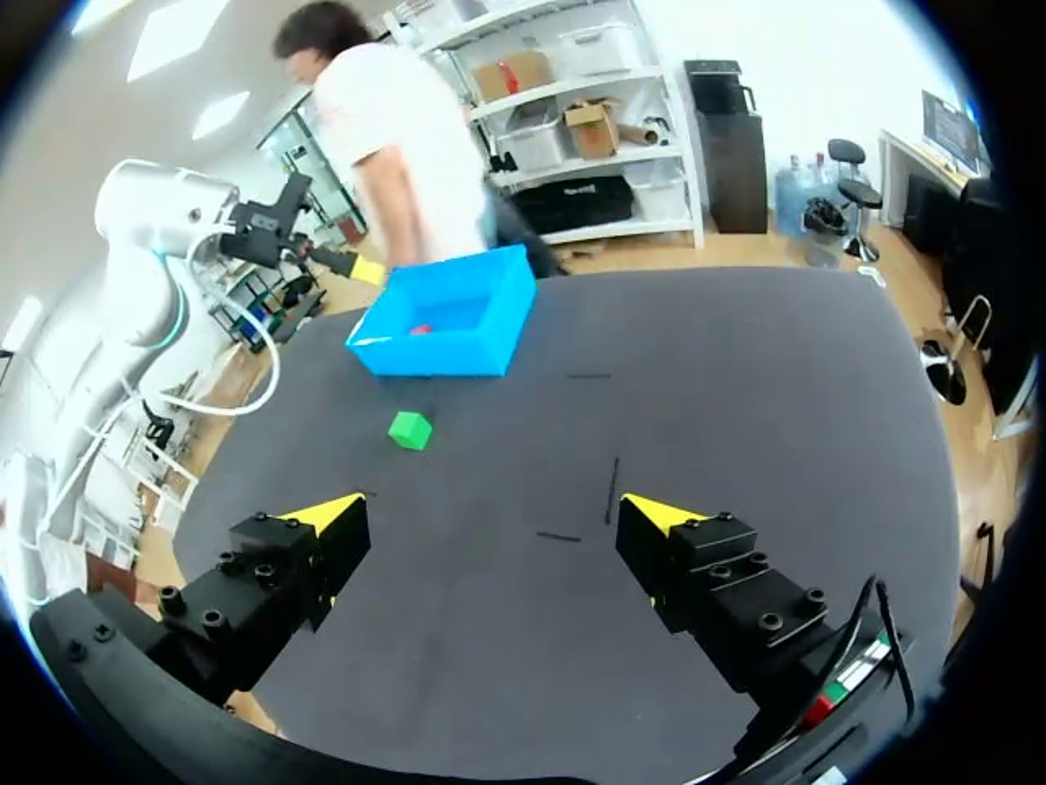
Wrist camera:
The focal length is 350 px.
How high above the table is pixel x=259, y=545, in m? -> 0.221 m
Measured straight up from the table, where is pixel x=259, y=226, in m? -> 0.275 m
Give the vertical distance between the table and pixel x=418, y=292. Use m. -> 0.037 m
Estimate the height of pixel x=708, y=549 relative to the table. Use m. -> 0.181 m
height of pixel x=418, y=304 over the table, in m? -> 0.017 m
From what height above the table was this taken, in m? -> 0.265 m
